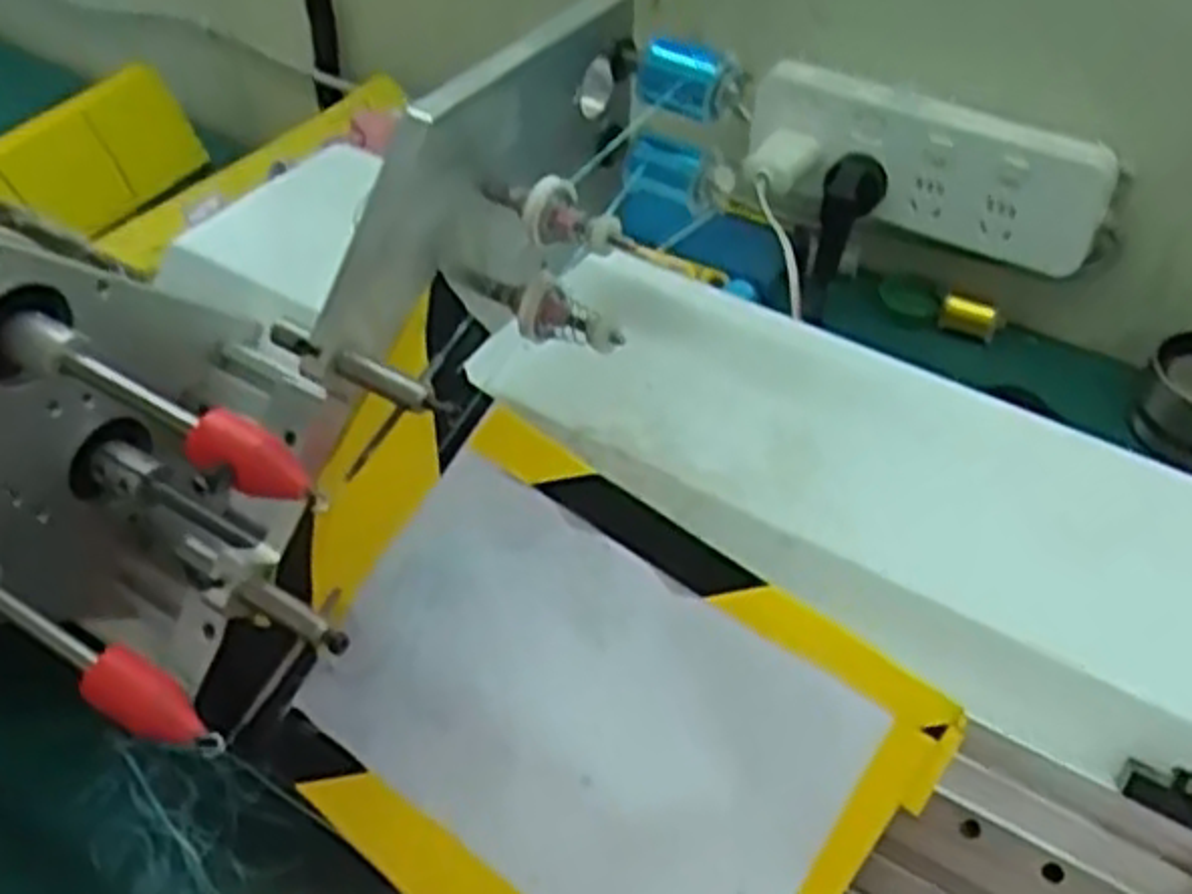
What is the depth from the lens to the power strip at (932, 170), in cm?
68.0
